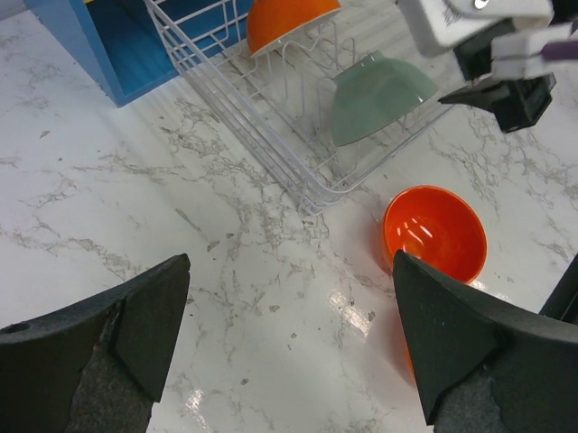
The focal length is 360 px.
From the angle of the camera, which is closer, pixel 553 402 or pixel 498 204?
pixel 553 402

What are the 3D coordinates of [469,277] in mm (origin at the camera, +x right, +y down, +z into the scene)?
(173, 59, 349)

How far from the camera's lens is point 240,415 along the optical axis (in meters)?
0.323

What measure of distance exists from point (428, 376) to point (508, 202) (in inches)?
16.65

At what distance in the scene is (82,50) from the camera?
14.25 inches

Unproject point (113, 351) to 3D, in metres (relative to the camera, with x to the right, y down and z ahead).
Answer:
(-0.045, 0.033, 0.087)

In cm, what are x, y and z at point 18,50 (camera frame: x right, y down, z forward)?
(-33.2, -20.1, 42.2)

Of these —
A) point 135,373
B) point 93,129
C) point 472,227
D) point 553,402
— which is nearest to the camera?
point 553,402

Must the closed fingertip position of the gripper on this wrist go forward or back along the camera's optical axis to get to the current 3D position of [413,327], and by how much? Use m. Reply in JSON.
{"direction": "back", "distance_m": 0.025}

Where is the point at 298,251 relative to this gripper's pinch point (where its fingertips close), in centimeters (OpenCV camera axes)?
(0.6, 1.8, 23.8)

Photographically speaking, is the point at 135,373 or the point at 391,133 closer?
the point at 135,373

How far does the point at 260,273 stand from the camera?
1.221 ft

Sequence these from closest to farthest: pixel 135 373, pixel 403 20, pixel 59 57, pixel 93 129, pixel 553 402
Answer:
1. pixel 553 402
2. pixel 135 373
3. pixel 93 129
4. pixel 59 57
5. pixel 403 20

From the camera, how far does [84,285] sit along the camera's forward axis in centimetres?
34.1

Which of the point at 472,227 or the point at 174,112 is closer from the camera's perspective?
the point at 472,227

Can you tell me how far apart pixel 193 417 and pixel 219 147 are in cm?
28.2

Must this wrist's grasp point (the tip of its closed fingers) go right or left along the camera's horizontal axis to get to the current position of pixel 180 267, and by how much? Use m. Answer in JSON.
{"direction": "left", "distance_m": 0.043}

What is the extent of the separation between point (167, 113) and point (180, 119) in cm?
1.8

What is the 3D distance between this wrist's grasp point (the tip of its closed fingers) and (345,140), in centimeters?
23.6

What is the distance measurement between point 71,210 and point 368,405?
1.177 feet

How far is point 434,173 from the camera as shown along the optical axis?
452mm

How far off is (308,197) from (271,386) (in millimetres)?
204

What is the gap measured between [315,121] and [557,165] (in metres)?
0.348

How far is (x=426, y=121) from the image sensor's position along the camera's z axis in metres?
0.482

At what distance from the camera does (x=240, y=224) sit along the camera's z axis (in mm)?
388

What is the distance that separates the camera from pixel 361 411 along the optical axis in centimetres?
34.0

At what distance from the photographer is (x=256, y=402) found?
0.328 metres
